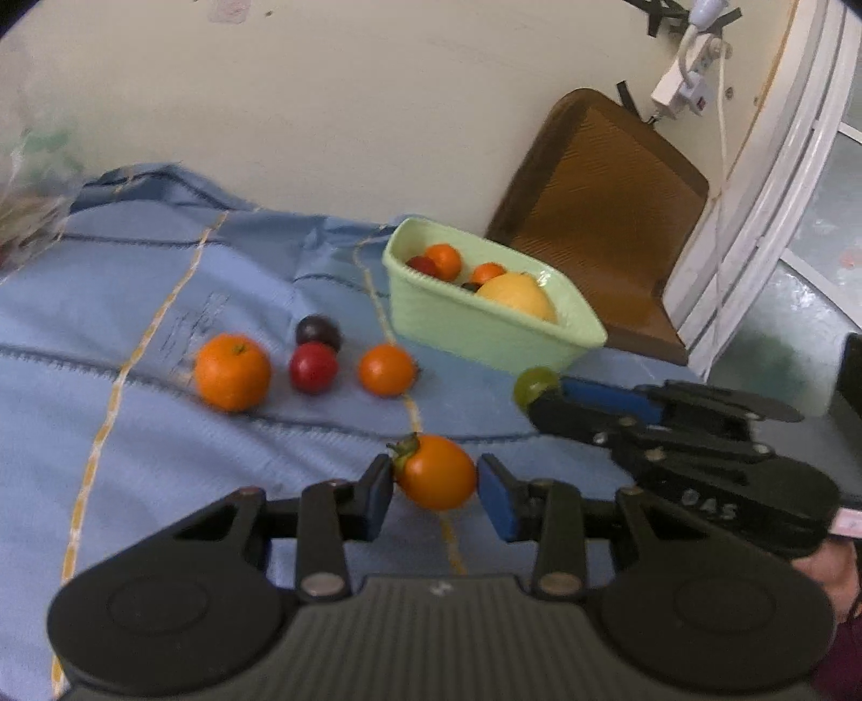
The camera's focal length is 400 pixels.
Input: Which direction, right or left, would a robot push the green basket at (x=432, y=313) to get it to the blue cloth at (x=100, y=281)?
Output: left
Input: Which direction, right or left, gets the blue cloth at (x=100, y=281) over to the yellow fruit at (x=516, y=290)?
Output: right
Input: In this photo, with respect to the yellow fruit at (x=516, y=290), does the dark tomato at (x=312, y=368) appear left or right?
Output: left
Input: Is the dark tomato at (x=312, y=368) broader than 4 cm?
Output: no
